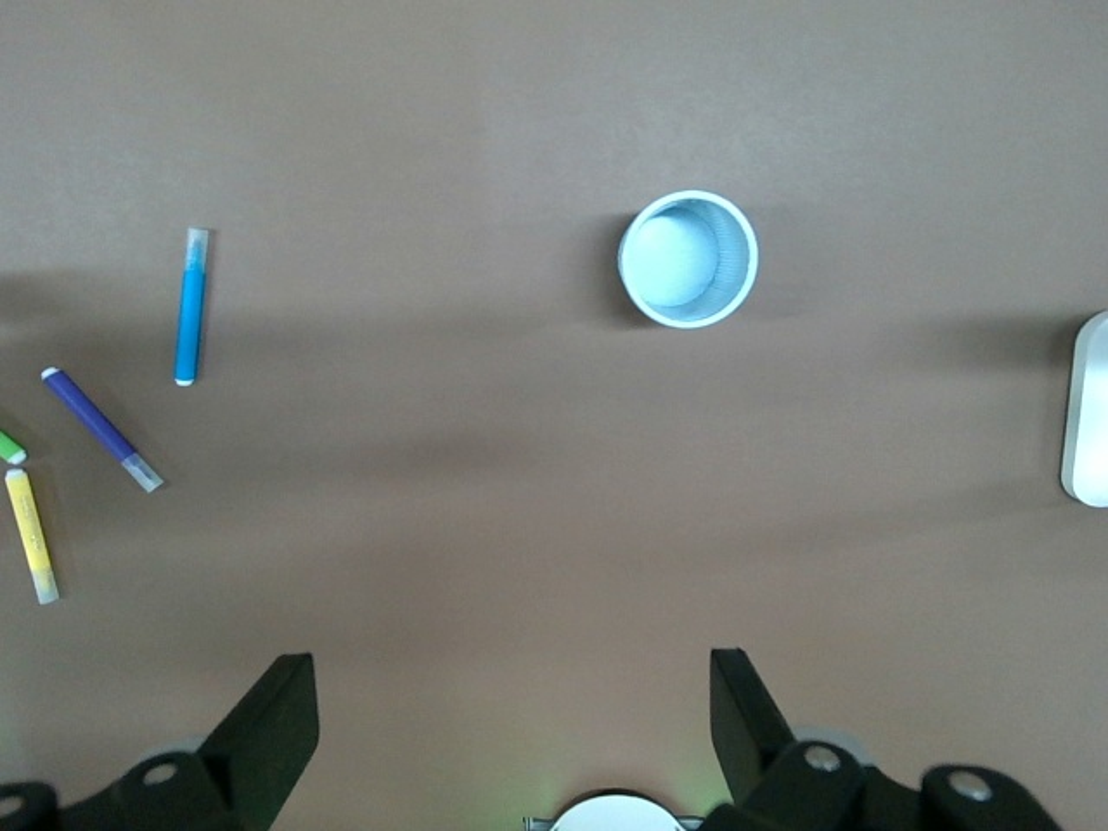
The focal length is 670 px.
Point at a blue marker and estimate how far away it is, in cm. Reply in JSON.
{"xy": [191, 321], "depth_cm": 55.2}
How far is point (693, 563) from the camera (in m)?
0.611
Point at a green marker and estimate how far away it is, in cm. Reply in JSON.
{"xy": [12, 454], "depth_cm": 58.9}
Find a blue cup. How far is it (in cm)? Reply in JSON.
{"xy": [689, 246], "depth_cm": 52.8}
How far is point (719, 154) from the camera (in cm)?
51.5
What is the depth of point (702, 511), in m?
0.597
